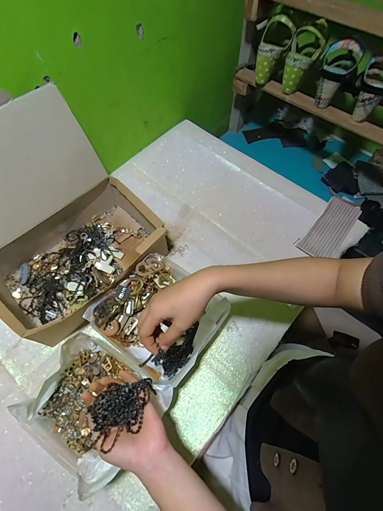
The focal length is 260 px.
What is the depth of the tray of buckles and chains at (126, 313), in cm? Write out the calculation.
Edge pixels: (107, 292), (194, 365)
Actual size ≈ 22.2 cm
Size in the image = √((194 - 107)² + (365 - 292)²) = 114 px
Depth = focal length · actual size / size in the image = 260 · 22.2 / 114 = 50.6 cm
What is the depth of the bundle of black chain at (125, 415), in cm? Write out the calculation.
Edge pixels: (110, 381), (110, 451)
Actual size ≈ 9.6 cm
Size in the image = 451 - 381 = 70 px
Depth = focal length · actual size / size in the image = 260 · 9.6 / 70 = 35.7 cm
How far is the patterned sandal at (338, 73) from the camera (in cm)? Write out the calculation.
Edge pixels: (359, 44), (314, 105)
Actual size ≈ 18.5 cm
Size in the image = √((359 - 314)² + (105 - 44)²) = 76 px
Depth = focal length · actual size / size in the image = 260 · 18.5 / 76 = 63.3 cm
